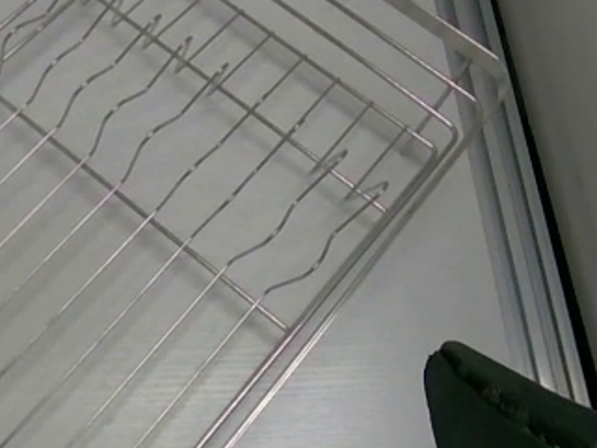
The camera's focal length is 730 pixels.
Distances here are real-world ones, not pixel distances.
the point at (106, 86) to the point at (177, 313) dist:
177 mm
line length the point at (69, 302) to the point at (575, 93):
389 mm
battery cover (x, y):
Not in this picture
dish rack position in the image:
(145, 212)
